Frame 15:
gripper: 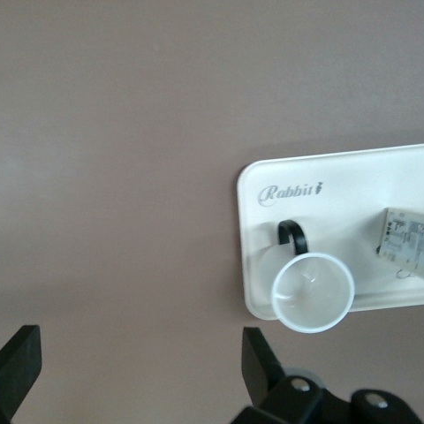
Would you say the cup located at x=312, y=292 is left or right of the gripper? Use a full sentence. Measured against the claw, the cup located at x=312, y=292 lies right.
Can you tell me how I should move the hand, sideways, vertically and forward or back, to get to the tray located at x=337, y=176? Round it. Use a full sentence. The TCP reaches the tray located at x=337, y=176 after a tool-frame translation of 0.25 meters to the right, 0.09 meters up and 0.31 meters forward.
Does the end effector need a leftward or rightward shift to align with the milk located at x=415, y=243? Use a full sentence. With respect to the fingers, the milk located at x=415, y=243 is located on the right.
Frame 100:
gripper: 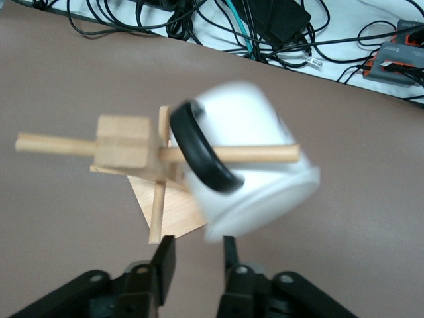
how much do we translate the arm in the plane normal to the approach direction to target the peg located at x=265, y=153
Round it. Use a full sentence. To face the peg located at x=265, y=153 head-on, the hand should translate 0.04 meters to the right and 0.07 meters up.
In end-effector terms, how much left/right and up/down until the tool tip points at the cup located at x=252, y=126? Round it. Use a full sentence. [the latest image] In its own frame, the gripper should go toward the cup located at x=252, y=126 by 0.03 meters to the right and 0.08 meters up.
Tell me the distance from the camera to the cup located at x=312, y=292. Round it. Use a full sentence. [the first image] The depth of the cup located at x=312, y=292 is 0.47 meters.
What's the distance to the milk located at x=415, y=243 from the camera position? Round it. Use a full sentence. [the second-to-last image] The camera sees the milk located at x=415, y=243 at a depth of 0.41 meters.
